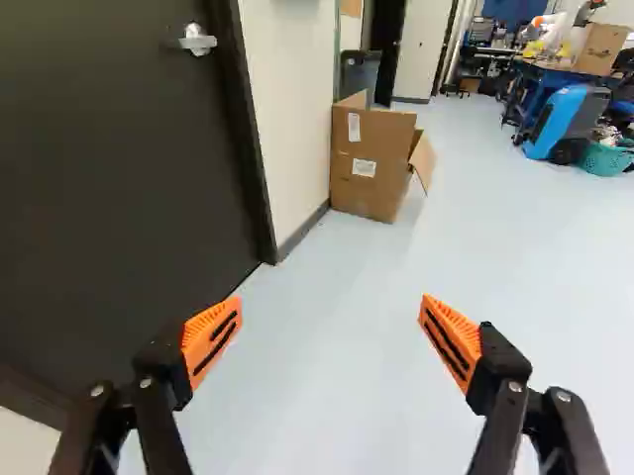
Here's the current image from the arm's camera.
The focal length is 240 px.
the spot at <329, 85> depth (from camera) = 47.3 in
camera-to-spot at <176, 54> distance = 22.8 in
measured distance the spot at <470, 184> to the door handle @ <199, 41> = 87.4 in
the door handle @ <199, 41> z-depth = 22.7 in
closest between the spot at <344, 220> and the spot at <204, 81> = The spot at <204, 81>
